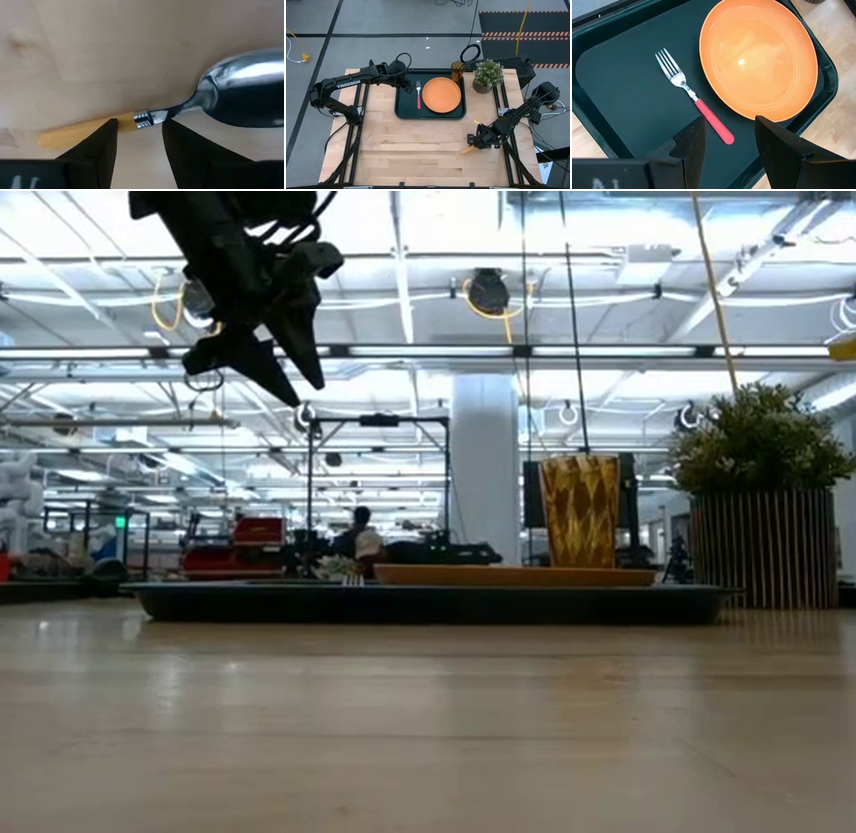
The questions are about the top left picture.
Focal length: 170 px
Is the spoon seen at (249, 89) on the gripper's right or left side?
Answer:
right
